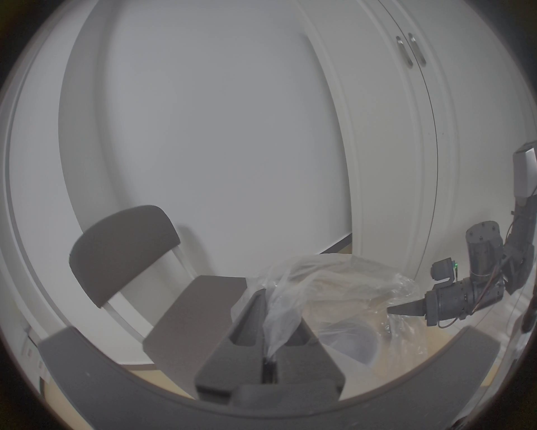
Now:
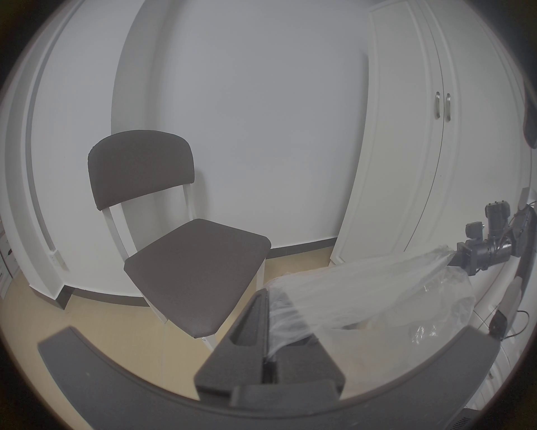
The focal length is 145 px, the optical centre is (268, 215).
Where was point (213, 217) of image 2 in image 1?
[217, 265]
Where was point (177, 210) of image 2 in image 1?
[179, 270]
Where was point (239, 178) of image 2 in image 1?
[226, 218]
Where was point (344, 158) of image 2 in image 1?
[328, 150]
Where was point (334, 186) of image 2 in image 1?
[329, 183]
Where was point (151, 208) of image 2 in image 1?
[154, 277]
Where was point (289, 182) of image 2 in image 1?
[280, 201]
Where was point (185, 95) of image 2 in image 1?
[140, 159]
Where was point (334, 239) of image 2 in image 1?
[349, 237]
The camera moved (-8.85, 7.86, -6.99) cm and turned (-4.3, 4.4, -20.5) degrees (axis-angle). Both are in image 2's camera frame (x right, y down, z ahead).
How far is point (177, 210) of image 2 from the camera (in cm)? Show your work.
Same point in image 1: (179, 270)
Lens distortion: too large to triangulate
Estimated depth ≈ 70.6 cm
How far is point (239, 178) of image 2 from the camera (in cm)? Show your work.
Same point in image 1: (226, 218)
Lens distortion: small
With the camera's turn undone = (226, 218) rotated by (4.3, -4.4, 20.5) degrees = (217, 190)
Disparity in x = 217 − 239 = -22 px
Pixels from centre = 217 − 268 = -51 px
Depth = (focal length × move right − pixels from centre × move ahead) / disparity = (145 × (-8.85) − (-51) × (-6.99)) / (-22) = (-1283.25 − 356.49) / (-22) = -1639.74 / (-22) = 74.5 cm
